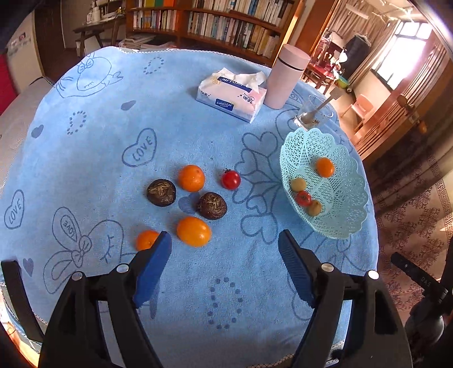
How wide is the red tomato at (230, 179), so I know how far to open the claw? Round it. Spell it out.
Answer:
Three centimetres.
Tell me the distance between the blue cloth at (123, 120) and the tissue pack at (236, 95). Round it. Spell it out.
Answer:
Twenty-three centimetres.
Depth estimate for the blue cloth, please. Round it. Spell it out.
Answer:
Twenty-eight centimetres.
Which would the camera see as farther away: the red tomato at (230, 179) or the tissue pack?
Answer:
The tissue pack.
